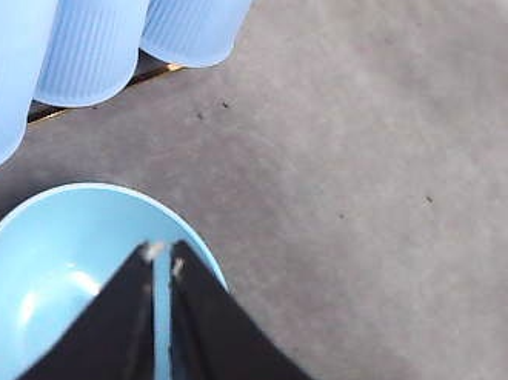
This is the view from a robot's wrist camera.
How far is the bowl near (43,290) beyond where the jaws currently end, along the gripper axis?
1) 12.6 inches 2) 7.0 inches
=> 2)
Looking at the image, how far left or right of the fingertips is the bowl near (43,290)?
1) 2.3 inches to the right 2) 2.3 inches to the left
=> 2)
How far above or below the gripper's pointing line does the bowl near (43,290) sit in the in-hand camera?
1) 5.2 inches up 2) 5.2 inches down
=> 2)
